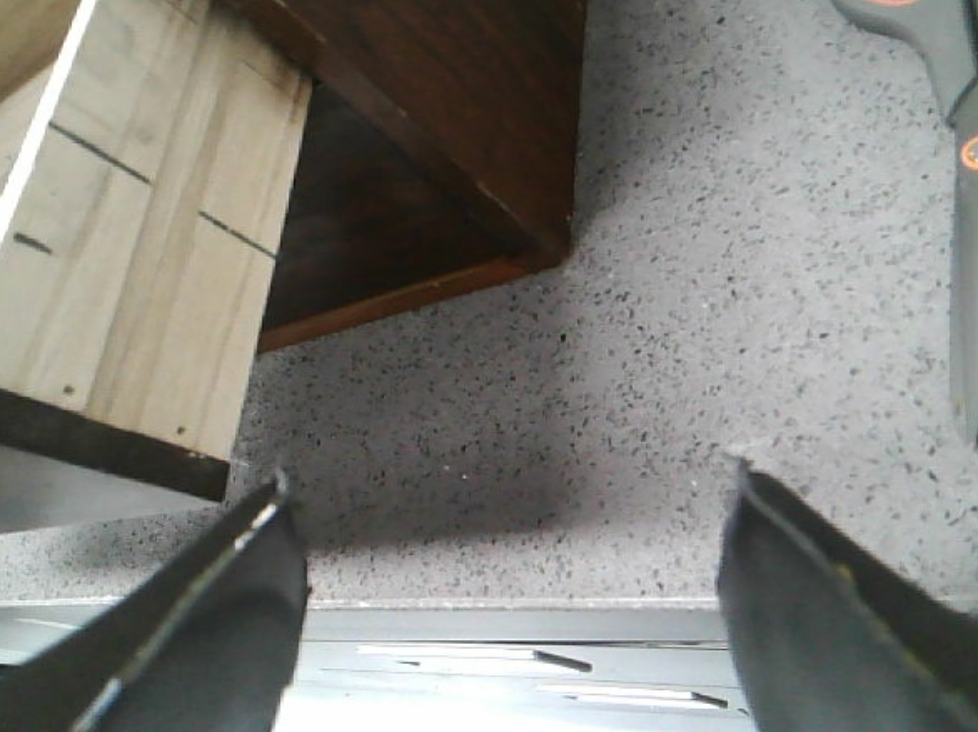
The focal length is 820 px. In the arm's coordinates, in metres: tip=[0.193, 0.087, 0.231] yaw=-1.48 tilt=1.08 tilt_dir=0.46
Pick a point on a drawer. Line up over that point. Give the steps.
Drawer: pixel (137, 119)
Going straight down, the gripper lands at: (809, 684)
Offset right in the picture ≈ -0.067 m
Offset up in the picture ≈ 0.093 m
Picture right, in the arm's axes = (cos(yaw), sin(yaw)) = (cos(-1.48), sin(-1.48)) = (0.091, -0.996)
Picture up, in the arm's axes = (-sin(yaw), cos(yaw)) = (0.996, 0.091)
Move = offset right · picture right + offset up · picture up = -0.067 · (0.091, -0.996) + 0.093 · (0.996, 0.091) = (0.087, 0.075) m
New position = tip + move = (0.193, 0.087) + (0.087, 0.075) = (0.280, 0.162) m
Distance to move = √(0.087² + 0.075²) = 0.115 m
Already lined up (within 0.02 m)? 0.115 ≥ 0.02, so no
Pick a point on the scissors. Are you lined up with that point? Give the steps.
Scissors: pixel (972, 22)
Going straight down, the gripper lands at: (809, 684)
Offset right in the picture ≈ 0.092 m
Offset up in the picture ≈ 0.169 m
Picture right, in the arm's axes = (cos(yaw), sin(yaw)) = (cos(-1.48), sin(-1.48)) = (0.091, -0.996)
Picture up, in the arm's axes = (-sin(yaw), cos(yaw)) = (0.996, 0.091)
Move = offset right · picture right + offset up · picture up = 0.092 · (0.091, -0.996) + 0.169 · (0.996, 0.091) = (0.177, -0.076) m
New position = tip + move = (0.193, 0.087) + (0.177, -0.076) = (0.370, 0.011) m
Distance to move = √(0.177² + (-0.076)²) = 0.193 m
Lined up (within 0.02 m)? 0.193 ≥ 0.02, so no
